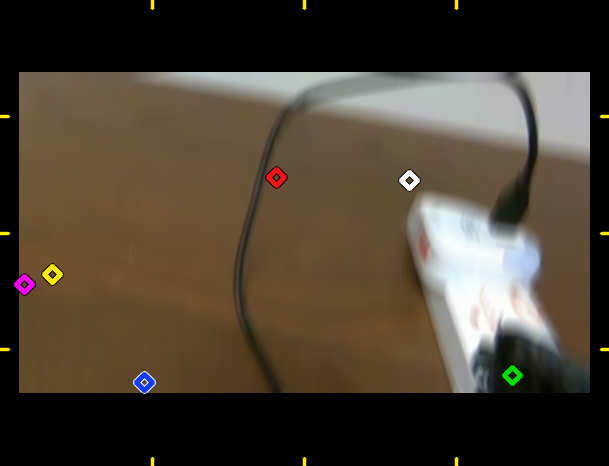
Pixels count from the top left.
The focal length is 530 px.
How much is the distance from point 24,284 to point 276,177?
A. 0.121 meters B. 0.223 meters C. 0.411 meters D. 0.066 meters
B. 0.223 meters
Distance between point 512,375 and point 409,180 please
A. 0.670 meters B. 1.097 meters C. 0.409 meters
C. 0.409 meters
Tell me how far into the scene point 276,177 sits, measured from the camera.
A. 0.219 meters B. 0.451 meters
B. 0.451 meters
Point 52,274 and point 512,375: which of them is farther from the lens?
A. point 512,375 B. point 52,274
B. point 52,274
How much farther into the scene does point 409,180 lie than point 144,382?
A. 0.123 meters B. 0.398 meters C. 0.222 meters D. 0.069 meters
C. 0.222 meters
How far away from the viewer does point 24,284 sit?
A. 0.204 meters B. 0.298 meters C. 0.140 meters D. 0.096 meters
B. 0.298 meters
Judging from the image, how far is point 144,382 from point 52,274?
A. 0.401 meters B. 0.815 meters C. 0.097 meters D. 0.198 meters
C. 0.097 meters
